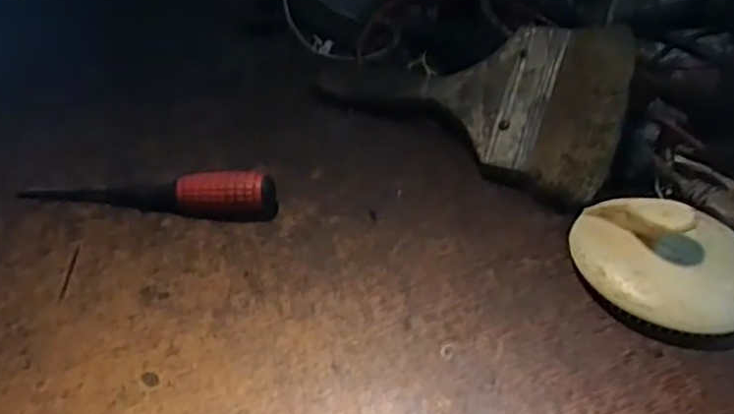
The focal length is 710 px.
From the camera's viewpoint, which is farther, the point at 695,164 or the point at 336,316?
the point at 695,164

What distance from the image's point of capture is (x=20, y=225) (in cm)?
43.2

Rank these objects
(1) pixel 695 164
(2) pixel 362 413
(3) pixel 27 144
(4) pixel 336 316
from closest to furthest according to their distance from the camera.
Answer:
(2) pixel 362 413, (4) pixel 336 316, (1) pixel 695 164, (3) pixel 27 144

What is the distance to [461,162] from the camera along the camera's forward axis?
436 millimetres

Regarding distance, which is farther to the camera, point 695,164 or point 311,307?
point 695,164

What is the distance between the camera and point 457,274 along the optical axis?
37.9 centimetres

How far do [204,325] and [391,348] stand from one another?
10.0 cm

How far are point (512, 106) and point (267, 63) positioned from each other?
0.202 metres

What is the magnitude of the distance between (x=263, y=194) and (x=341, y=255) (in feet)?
0.196

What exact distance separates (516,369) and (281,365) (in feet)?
0.374

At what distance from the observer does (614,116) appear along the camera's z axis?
378 mm

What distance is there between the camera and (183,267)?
397mm

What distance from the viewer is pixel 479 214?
1.341ft

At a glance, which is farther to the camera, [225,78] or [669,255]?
[225,78]

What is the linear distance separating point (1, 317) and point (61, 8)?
35.6cm

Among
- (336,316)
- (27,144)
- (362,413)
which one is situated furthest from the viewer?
(27,144)

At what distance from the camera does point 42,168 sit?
0.473 meters

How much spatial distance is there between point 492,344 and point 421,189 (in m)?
0.114

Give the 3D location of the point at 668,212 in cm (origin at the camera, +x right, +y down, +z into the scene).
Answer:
(14.2, 0.3, 33.8)

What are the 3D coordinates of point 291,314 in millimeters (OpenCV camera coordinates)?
(-40, 56, 369)

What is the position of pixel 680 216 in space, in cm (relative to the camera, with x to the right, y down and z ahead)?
(14.6, 0.5, 33.5)

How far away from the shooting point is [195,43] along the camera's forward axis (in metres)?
0.573

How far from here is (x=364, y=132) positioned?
46.8 cm
